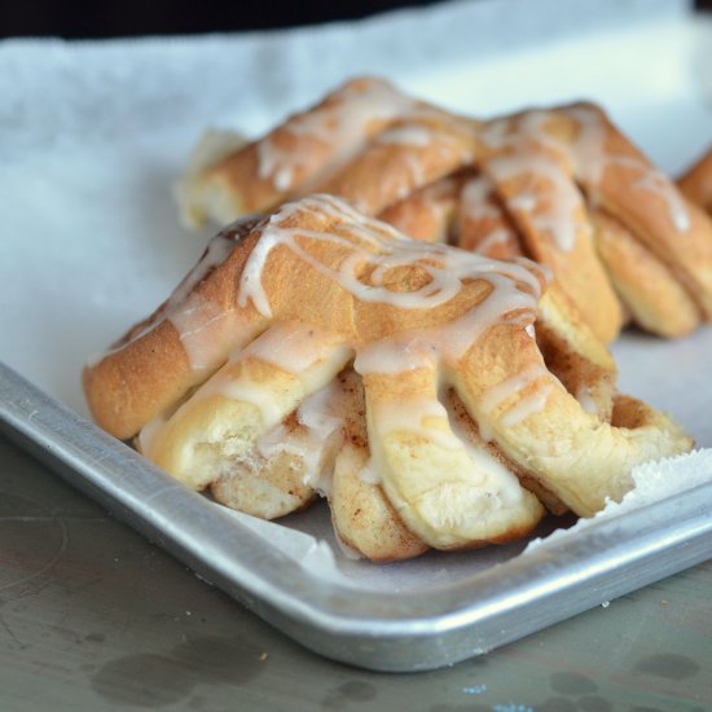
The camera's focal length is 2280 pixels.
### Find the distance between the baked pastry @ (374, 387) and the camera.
Roughly 45.9cm

